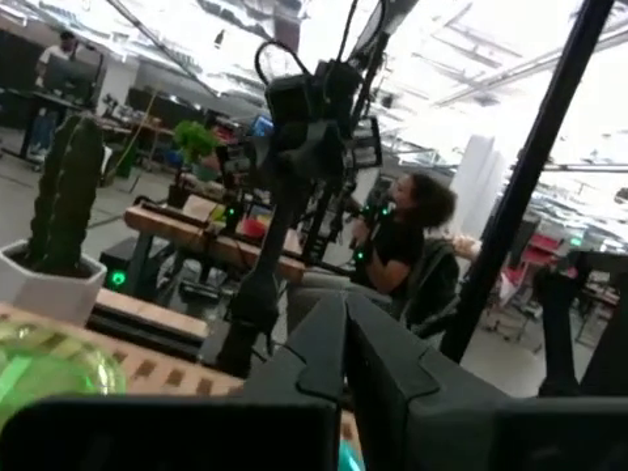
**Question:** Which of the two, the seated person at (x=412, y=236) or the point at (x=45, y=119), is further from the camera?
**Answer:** point at (x=45, y=119)

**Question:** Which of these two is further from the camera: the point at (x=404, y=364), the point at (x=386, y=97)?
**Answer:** point at (x=386, y=97)

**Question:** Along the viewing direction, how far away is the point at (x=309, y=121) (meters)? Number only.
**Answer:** 0.49

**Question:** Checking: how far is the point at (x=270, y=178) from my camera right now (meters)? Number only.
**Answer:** 0.48

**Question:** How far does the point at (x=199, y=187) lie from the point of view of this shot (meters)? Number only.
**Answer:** 2.32

